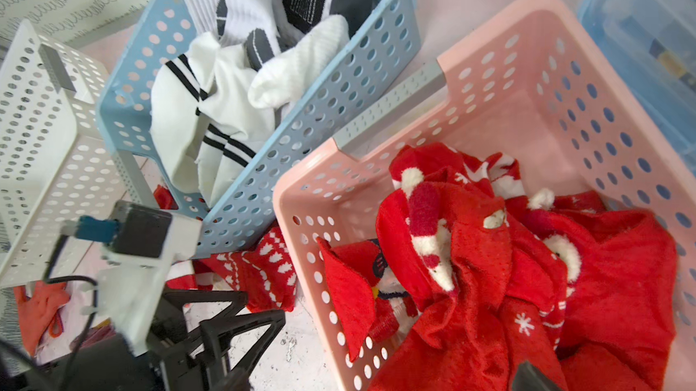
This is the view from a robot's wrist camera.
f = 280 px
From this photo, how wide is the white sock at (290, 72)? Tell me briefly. That'd be about 3.0 cm.
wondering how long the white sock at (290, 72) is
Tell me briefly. It's about 9.0 cm long.
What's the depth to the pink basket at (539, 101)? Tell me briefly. I'd say 20.7 cm.
